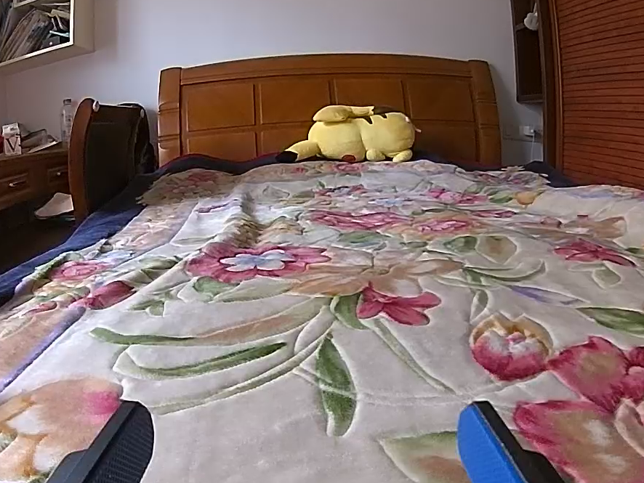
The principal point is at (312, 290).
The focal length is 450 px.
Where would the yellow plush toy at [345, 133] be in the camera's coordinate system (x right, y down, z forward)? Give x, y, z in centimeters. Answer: (14.6, -54.5, 148.0)
